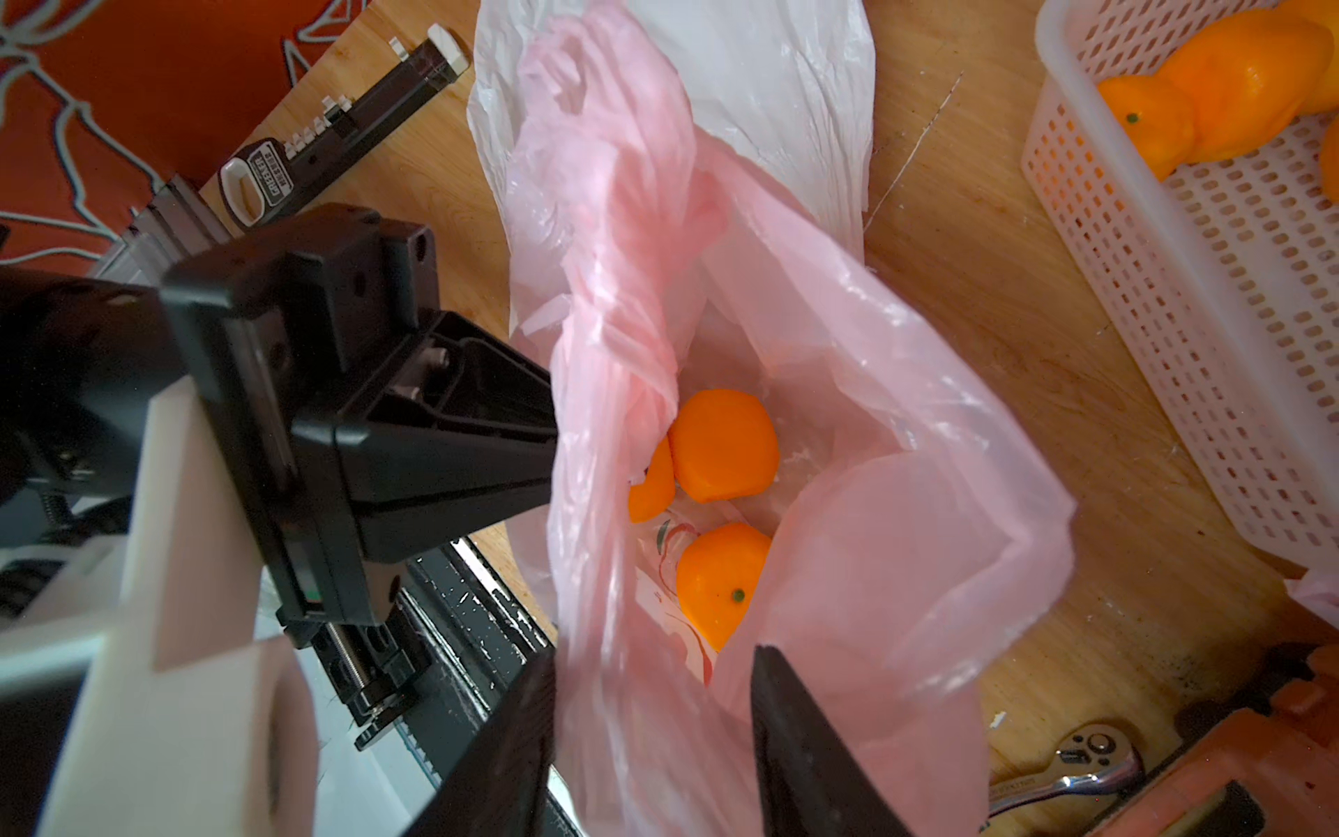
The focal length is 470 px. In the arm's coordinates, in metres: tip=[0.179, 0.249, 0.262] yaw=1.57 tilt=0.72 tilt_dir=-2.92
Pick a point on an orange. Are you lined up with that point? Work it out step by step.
Orange: pixel (722, 559)
Going straight down, the gripper lands at: (721, 578)
Offset right in the picture ≈ 0.001 m
Offset up in the picture ≈ 0.010 m
Picture right, in the arm's axes = (cos(yaw), sin(yaw)) = (cos(1.57), sin(1.57)) = (0.001, 1.000)
Picture up, in the arm's axes = (-sin(yaw), cos(yaw)) = (-1.000, 0.001)
Move = offset right · picture right + offset up · picture up = 0.001 · (0.001, 1.000) + 0.010 · (-1.000, 0.001) = (-0.010, 0.001) m
Target = tip + move = (0.179, 0.249) + (-0.010, 0.001) = (0.169, 0.250) m
Distance to move = √((-0.010)² + 0.001²) = 0.010 m
Lined up (within 0.02 m)? 0.010 < 0.02, so yes
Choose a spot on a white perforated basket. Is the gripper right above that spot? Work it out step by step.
White perforated basket: pixel (1206, 259)
Going straight down, the gripper lands at: (721, 578)
Offset right in the picture ≈ 0.234 m
Offset up in the picture ≈ 0.144 m
Picture right, in the arm's axes = (cos(yaw), sin(yaw)) = (cos(1.57), sin(1.57)) = (0.001, 1.000)
Picture up, in the arm's axes = (-sin(yaw), cos(yaw)) = (-1.000, 0.001)
Move = offset right · picture right + offset up · picture up = 0.234 · (0.001, 1.000) + 0.144 · (-1.000, 0.001) = (-0.144, 0.234) m
Target = tip + move = (0.179, 0.249) + (-0.144, 0.234) = (0.035, 0.483) m
Distance to move = √((-0.144)² + 0.234²) = 0.275 m
Lined up (within 0.02 m)? 0.275 ≥ 0.02, so no
